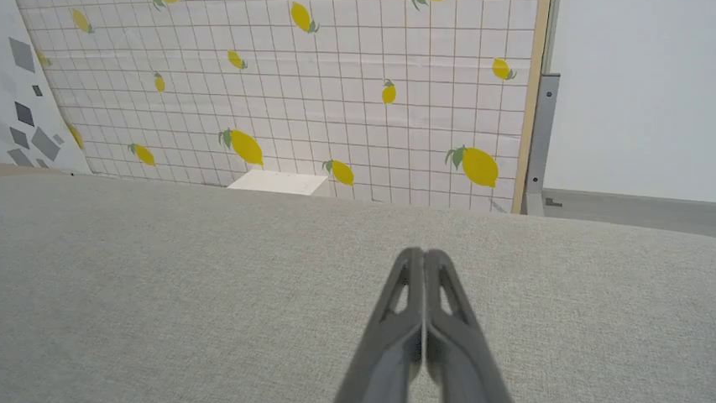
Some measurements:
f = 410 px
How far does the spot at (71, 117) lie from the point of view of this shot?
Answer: 1275 mm
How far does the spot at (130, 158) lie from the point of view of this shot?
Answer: 1280 mm
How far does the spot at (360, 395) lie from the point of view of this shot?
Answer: 65 mm
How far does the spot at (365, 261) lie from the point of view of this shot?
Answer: 358 mm
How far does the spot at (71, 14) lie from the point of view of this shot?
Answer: 1094 mm
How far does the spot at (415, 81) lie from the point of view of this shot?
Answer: 871 mm
